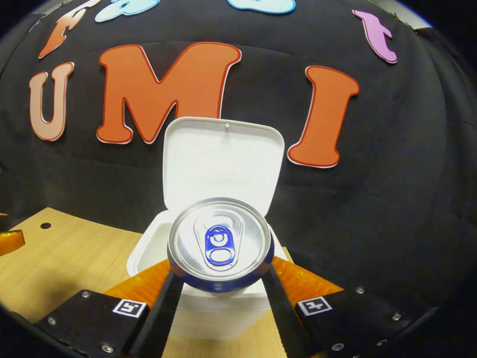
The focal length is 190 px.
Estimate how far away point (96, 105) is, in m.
0.382
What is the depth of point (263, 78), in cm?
35.1
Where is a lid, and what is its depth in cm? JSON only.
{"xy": [222, 152], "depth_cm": 28.6}
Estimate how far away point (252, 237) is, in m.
0.099
